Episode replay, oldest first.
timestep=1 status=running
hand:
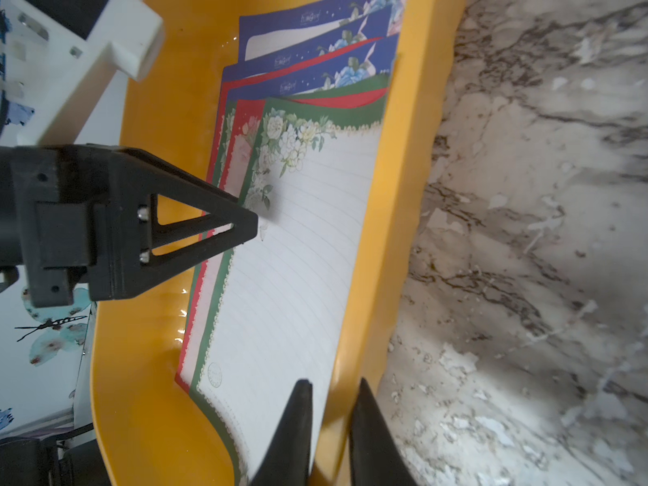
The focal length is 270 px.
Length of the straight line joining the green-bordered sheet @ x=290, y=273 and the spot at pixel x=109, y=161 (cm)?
10.6 cm.
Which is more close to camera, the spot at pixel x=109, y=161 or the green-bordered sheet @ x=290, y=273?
The spot at pixel x=109, y=161.
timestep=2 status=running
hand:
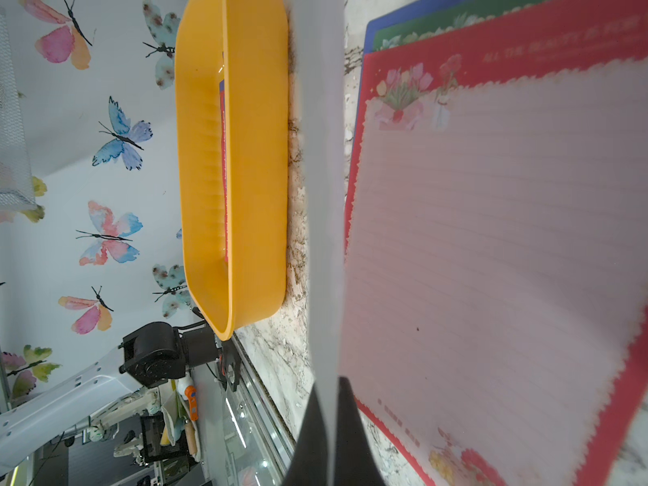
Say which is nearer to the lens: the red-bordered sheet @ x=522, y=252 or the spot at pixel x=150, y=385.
The red-bordered sheet @ x=522, y=252.
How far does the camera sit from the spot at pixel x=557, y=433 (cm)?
12.0 cm.
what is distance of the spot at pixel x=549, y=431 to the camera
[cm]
12.2 cm.
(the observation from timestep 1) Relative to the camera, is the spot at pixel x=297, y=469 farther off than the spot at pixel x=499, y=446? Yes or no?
No.
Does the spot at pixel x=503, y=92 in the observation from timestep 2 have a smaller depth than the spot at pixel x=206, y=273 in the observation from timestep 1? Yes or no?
Yes.
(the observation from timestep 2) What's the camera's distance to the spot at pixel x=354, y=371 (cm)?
22.6 cm.
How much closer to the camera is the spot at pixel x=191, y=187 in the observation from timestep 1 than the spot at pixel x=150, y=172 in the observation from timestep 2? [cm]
51.6 cm.
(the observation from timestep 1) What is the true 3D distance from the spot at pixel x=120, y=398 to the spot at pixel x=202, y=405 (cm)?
7.0 cm.
